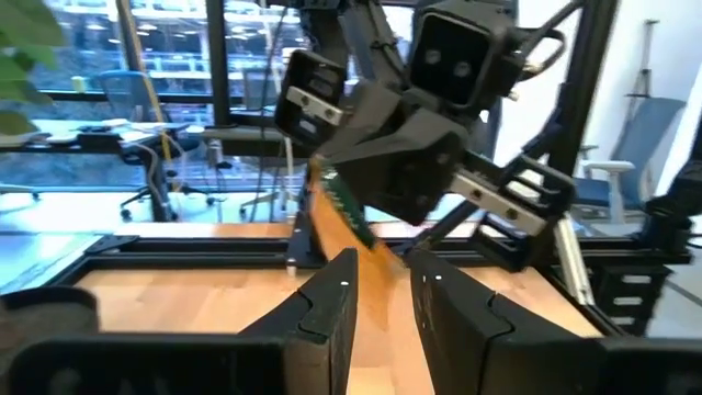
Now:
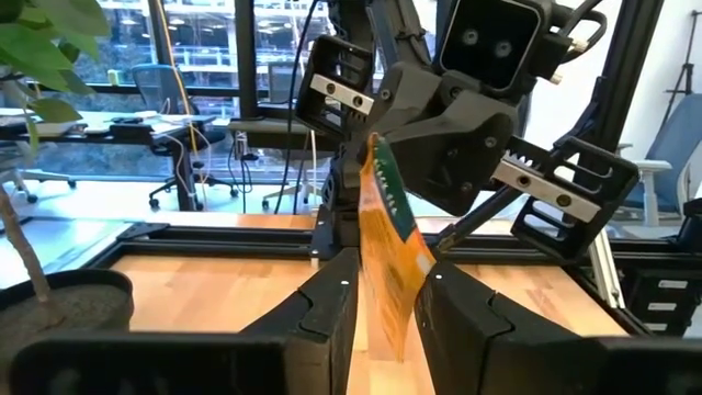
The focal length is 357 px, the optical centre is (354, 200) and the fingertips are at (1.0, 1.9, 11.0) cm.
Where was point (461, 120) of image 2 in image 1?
[415, 137]
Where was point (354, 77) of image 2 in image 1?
[328, 89]
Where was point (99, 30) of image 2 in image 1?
[55, 40]
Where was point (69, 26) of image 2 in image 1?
[23, 36]
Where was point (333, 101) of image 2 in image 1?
[308, 112]
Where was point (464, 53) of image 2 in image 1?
[426, 71]
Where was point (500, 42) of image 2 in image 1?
[460, 62]
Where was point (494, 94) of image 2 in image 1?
[454, 110]
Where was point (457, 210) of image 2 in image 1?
[415, 221]
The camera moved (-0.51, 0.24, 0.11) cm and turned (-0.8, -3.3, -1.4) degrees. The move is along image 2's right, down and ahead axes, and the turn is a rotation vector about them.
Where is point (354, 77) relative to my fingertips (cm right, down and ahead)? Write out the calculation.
In image 1: (328, 89)
Lens distortion: small
Without the rotation = (328, 89) rotated by (0.8, 3.3, 1.4) degrees = (351, 83)
Parallax in y = 83 - 77 = 6 px, too small to triangulate
Depth by eye ≈ 22.1 cm
Right of the camera = (x - centre x) * depth / focal length = (354 - 354) * 22.1 / 357 = 0.0 cm
Down from the camera = (y - centre y) * depth / focal length = (77 - 200) * 22.1 / 357 = -7.6 cm
Offset = (right, down, depth) - fingertips = (0.0, -7.6, 22.1) - (1.0, 1.9, 11.0) = (-1.0, -9.5, 11.1) cm
Is that point where the fingertips would close? no
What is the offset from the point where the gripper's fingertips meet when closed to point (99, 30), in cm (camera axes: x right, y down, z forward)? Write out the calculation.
In image 1: (55, 40)
Lens distortion: small
Without the rotation = (55, 40) rotated by (0.8, 3.3, 1.4) degrees = (91, 34)
Parallax in x = 91 - 99 = -8 px, too small to triangulate
Depth by eye ≈ 20.9 cm
Right of the camera ≈ -15.2 cm
Down from the camera ≈ -10.1 cm
Offset = (right, down, depth) - fingertips = (-15.2, -10.1, 20.9) - (1.0, 1.9, 11.0) = (-16.2, -12.0, 9.9) cm
Is that point where the fingertips would close? no
